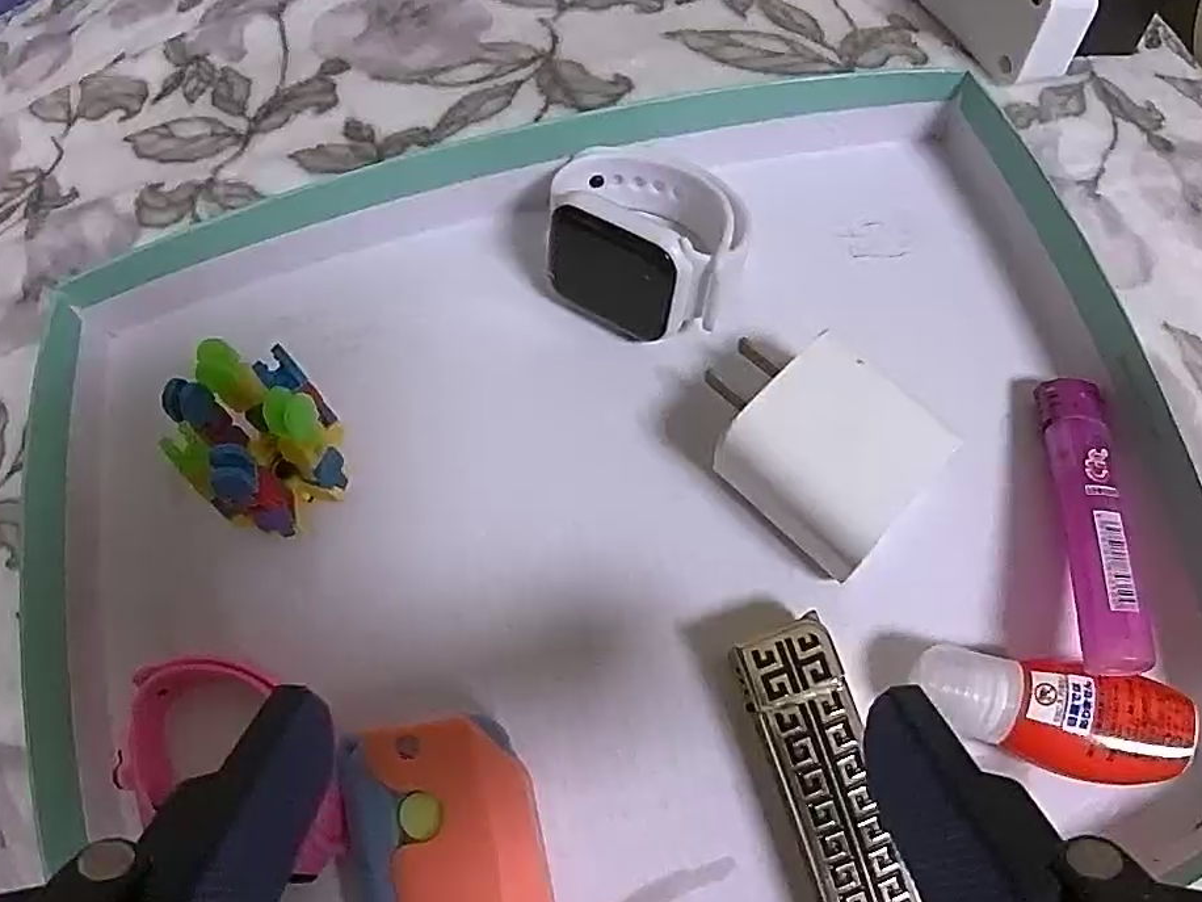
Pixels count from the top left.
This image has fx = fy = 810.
Question: To be horizontally centred in the wrist-camera photo, does the red glue bottle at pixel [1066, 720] need to move right or left?
Answer: left

Question: For the red glue bottle, the stationary target, which direction must the tray at pixel [533, 549] be moved horizontally in the image?
Answer: right

Question: For the smartwatch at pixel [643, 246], the stationary target, which direction must the red glue bottle be moved horizontally in the image?
Answer: left

Question: On screen, is the smartwatch positioned down or up compared with the tray at pixel [533, 549]?
Answer: up

Question: At a 0.9 inches opening, is the smartwatch narrow enough for the gripper fingers?
Answer: no

Question: To place the red glue bottle at the smartwatch, would a person move it down or up in the picture?
Answer: up

